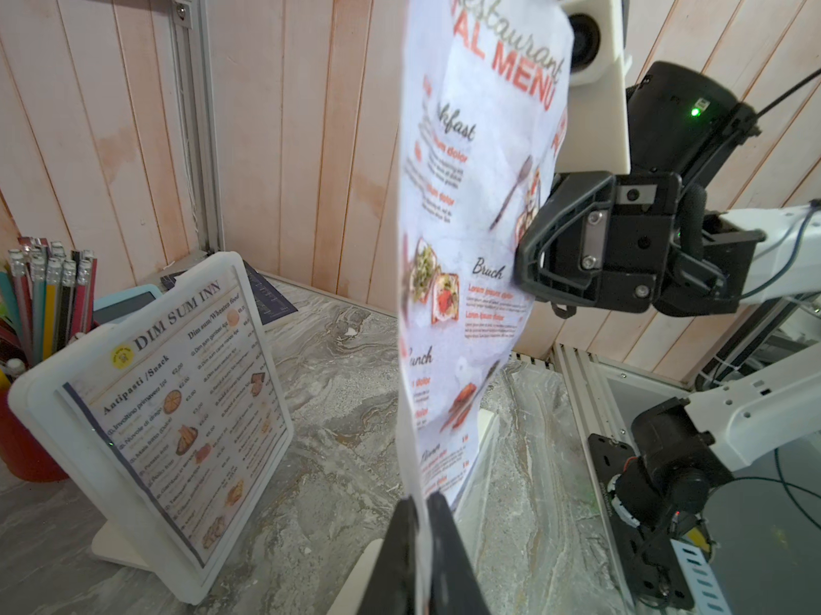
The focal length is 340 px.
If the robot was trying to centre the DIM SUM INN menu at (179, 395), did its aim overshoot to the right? yes
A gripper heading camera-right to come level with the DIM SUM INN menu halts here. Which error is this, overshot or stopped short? overshot
